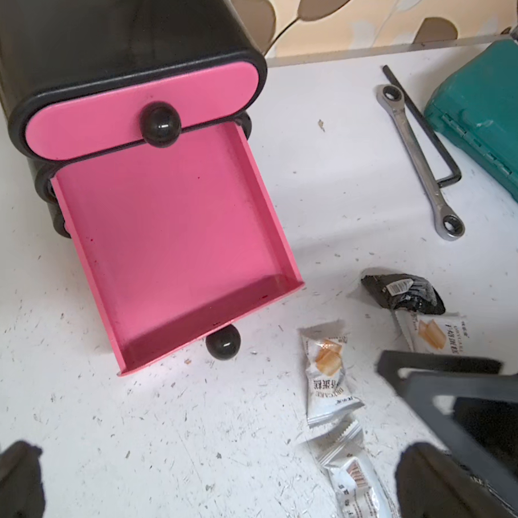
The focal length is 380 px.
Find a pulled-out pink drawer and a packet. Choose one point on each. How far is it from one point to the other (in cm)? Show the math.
Pulled-out pink drawer: at (173, 225), depth ≈ 35.3 cm
Packet: at (370, 513), depth ≈ 31.7 cm
Gap across the image ≈ 28.1 cm
Depth gap = 35.3 - 31.7 = 3.6 cm
Distance = sqrt(gap across the image^2 + depth gap^2) = sqrt(28.1^2 + 3.6^2) = 28.3 cm
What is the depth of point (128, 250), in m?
0.338
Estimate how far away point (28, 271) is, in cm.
37.5
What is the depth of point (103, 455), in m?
0.322
